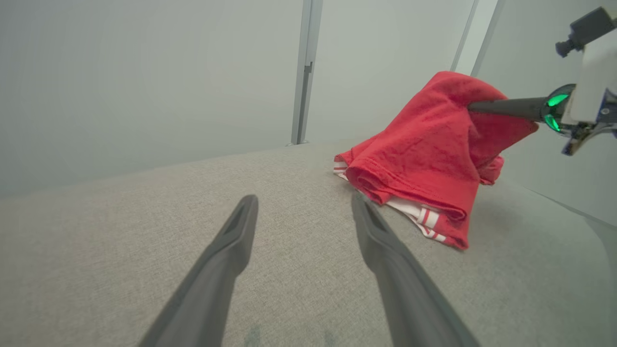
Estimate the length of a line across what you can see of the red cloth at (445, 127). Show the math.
Actual span: about 17.4 cm
Endpoints: (403, 198), (475, 78)
Span in pixels = sqrt((475 - 403)^2 + (198 - 78)^2) = 140 px
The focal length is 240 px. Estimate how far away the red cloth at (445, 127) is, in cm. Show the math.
Depth = focal length * actual span / span in pixels = 240 * 17.4 / 140 = 29.8 cm
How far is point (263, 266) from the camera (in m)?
0.192
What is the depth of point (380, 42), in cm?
87.4
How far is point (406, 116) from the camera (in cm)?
30.5
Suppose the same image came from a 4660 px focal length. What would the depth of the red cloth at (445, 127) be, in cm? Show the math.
Depth = focal length * actual span / span in pixels = 4660 * 17.4 / 140 = 579.2 cm
